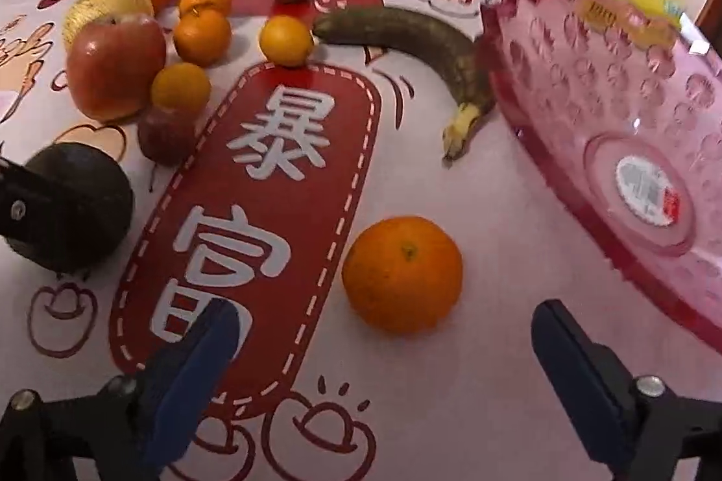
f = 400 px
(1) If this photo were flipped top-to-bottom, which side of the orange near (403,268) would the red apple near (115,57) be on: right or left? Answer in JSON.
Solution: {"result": "left"}
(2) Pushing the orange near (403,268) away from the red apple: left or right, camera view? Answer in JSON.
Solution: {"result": "right"}
